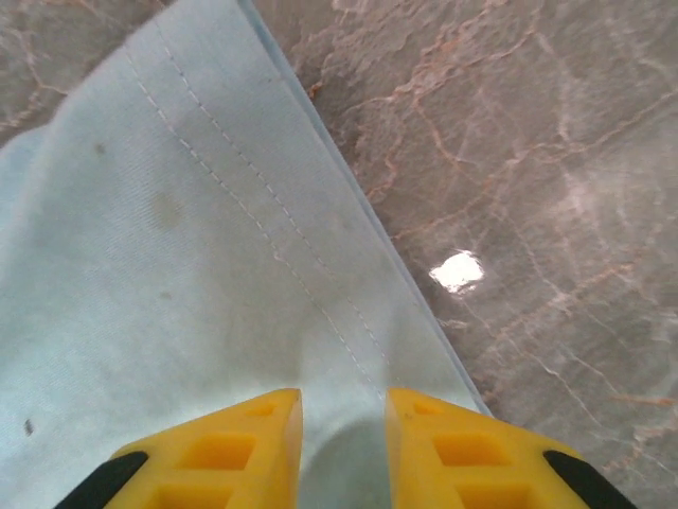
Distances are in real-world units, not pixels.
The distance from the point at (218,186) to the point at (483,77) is 0.063 m.
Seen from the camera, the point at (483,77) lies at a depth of 0.090 m.
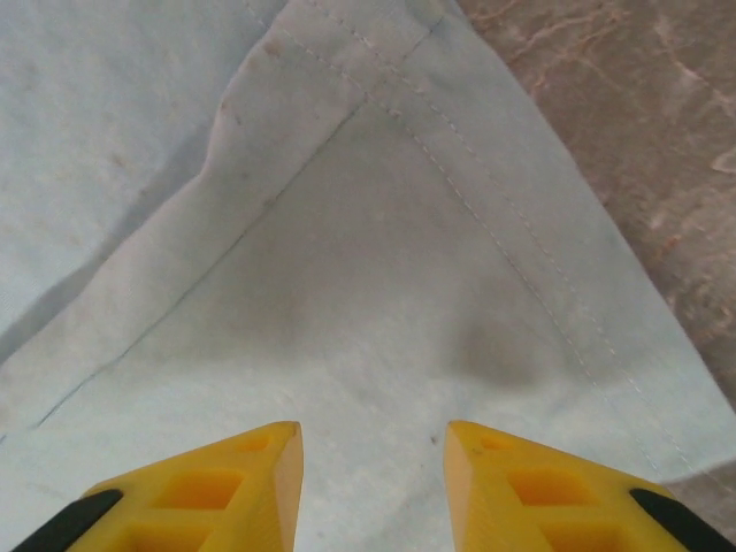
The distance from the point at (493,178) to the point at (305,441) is 0.084 m.
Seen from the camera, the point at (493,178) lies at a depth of 0.093 m.
